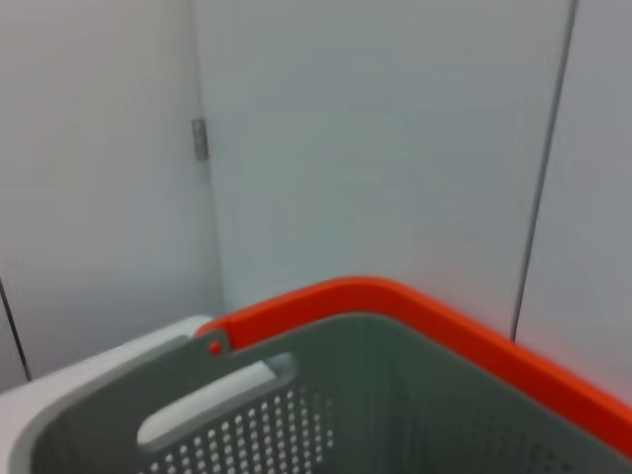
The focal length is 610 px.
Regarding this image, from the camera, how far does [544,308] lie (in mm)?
345

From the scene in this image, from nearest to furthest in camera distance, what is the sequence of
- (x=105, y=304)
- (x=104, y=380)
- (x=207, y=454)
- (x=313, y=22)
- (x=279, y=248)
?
(x=104, y=380)
(x=207, y=454)
(x=313, y=22)
(x=279, y=248)
(x=105, y=304)

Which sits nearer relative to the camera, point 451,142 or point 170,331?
point 451,142

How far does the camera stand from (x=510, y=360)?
0.350 meters

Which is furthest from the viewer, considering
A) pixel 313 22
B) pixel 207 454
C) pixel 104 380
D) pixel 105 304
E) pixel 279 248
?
pixel 105 304

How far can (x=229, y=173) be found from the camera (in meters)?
0.681

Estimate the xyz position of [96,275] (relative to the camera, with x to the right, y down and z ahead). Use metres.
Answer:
(-0.260, 0.046, 0.731)

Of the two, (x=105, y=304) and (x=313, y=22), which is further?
(x=105, y=304)

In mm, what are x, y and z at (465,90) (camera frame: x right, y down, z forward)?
(87, -85, 355)

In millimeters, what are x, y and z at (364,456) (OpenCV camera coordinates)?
(38, 173, 484)

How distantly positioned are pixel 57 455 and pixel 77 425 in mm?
16

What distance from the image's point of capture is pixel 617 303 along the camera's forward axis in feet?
1.016

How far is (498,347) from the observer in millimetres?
353

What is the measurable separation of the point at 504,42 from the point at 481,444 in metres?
0.248

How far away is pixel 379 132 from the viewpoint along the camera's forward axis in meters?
0.434

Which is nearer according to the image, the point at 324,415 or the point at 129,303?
the point at 324,415

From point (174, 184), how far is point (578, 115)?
1.721ft

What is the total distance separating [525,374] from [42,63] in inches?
20.81

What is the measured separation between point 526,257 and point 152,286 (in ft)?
1.783

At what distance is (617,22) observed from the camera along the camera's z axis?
27.0 centimetres

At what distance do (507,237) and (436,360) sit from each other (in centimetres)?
9.7

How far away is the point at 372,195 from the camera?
1.518ft

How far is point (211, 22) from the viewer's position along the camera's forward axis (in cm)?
60.9
